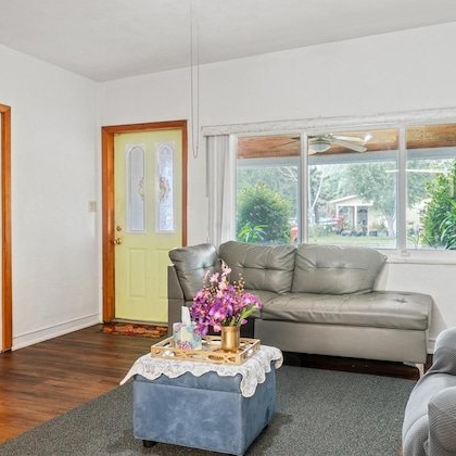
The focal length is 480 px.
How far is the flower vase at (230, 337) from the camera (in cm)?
238.3
